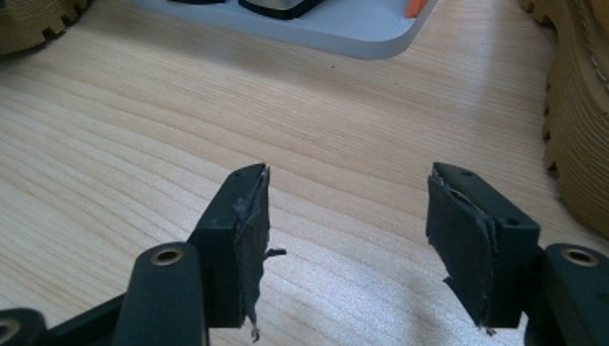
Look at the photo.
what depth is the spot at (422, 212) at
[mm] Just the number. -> 146
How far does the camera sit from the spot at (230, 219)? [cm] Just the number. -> 7.2
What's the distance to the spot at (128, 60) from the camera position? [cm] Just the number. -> 24.6
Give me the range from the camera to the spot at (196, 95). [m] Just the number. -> 0.213
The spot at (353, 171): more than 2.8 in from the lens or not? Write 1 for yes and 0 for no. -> 1
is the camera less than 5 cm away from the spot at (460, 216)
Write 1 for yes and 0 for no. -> 0
